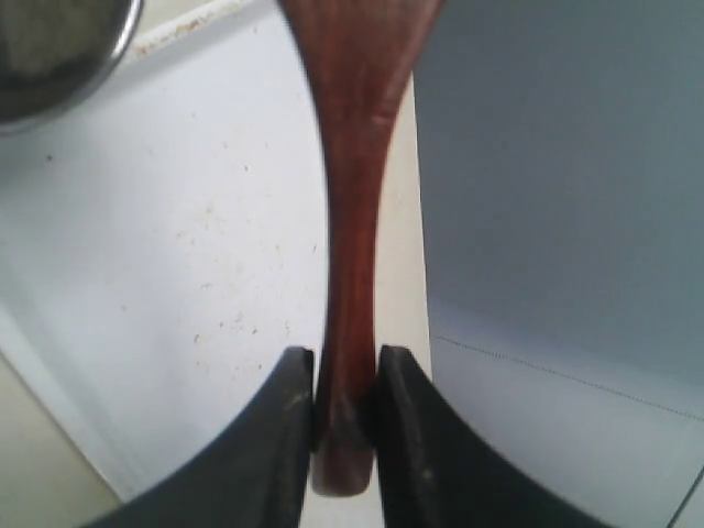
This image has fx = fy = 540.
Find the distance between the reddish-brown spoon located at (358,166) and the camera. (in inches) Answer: Approximately 3.4in
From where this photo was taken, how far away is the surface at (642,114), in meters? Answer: Approximately 0.572m
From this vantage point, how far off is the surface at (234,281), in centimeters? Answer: Approximately 26.2cm
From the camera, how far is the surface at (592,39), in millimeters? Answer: Approximately 546mm
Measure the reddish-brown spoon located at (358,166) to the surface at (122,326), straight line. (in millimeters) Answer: Approximately 158mm
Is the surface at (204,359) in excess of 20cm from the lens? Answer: Yes
